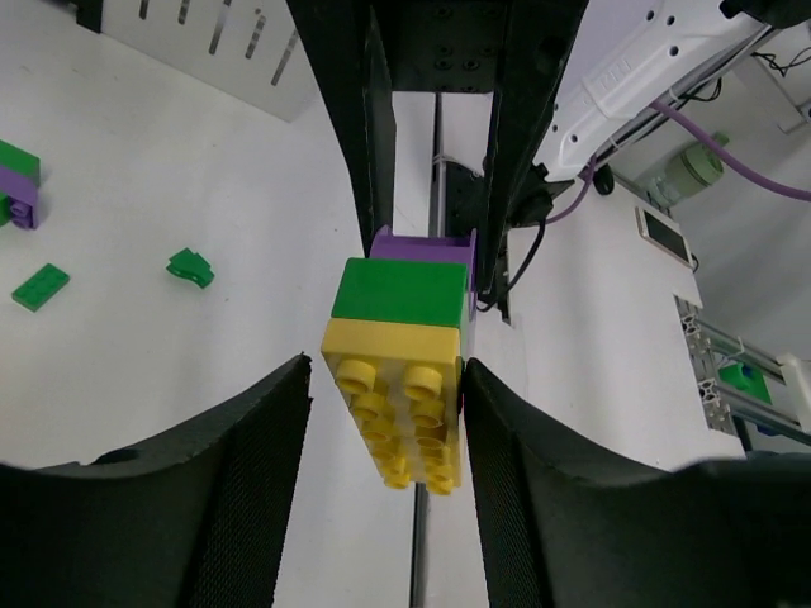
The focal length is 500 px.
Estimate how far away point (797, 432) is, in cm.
84.6
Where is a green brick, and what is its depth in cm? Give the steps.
Position in the image: (401, 291)
Endpoints: (338, 286), (463, 296)
Apparent size = √((463 - 338)² + (296 - 286)²) = 125 px
True size ≈ 3.1 cm
Depth = focal length · true size / apparent size = 500 · 3.1 / 125 = 12.4 cm
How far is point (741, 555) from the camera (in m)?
0.030
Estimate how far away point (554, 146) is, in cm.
46.6
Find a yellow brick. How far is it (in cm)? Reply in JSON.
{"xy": [403, 393], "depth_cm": 12.1}
